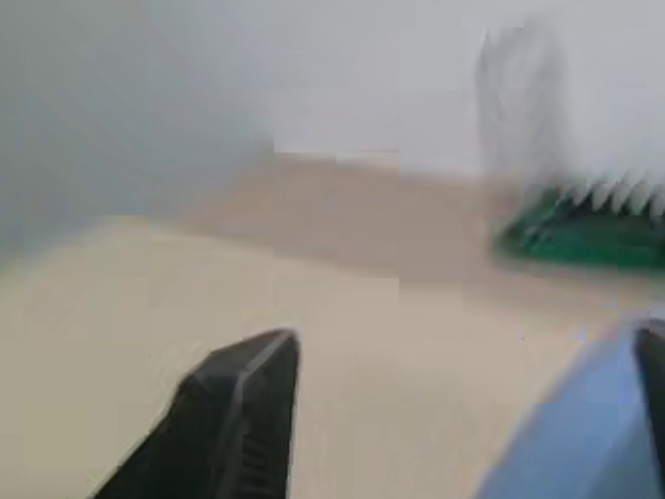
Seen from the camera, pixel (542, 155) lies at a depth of 26 inches.
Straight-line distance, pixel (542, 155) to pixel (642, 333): 23 inches.
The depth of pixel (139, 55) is 37 inches.
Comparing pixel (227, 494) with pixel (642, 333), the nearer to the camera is pixel (227, 494).
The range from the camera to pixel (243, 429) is 3 inches.
